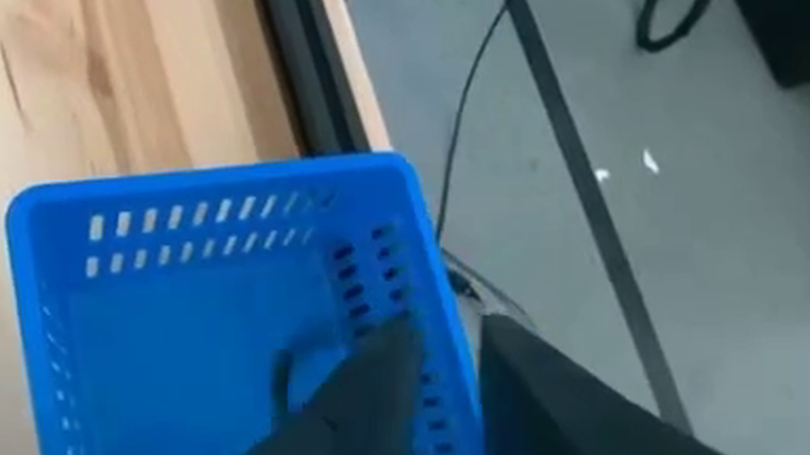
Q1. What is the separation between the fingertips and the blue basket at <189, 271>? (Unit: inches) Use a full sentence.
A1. From the fingertips, the distance to the blue basket at <189, 271> comes to 5.4 inches.

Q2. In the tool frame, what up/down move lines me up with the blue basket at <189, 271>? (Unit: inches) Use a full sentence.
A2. The up/down offset of the blue basket at <189, 271> from the tool axis, in the gripper frame, is 1.5 inches down.

